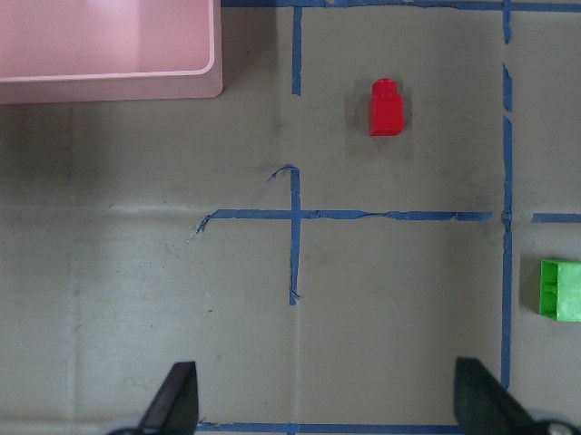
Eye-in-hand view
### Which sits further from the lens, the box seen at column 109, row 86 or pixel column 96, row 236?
pixel column 96, row 236

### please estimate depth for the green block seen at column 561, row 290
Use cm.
44.0 centimeters

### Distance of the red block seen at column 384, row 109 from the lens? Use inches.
17.5 inches

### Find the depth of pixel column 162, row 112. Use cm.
47.4 centimeters

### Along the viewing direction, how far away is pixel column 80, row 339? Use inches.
18.7 inches

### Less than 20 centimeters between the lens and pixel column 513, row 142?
no

